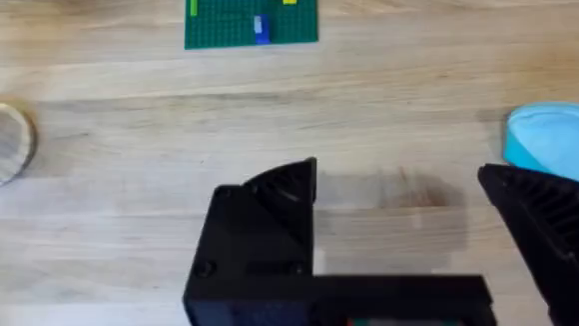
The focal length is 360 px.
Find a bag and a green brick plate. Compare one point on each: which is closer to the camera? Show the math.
Bag: at (569, 146), depth ≈ 33.8 cm
Green brick plate: at (253, 3), depth ≈ 44.7 cm
Compare the depths: 33.8 < 44.7
Closer: bag
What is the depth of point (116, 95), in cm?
44.0
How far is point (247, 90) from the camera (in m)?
0.428
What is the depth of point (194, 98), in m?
0.430
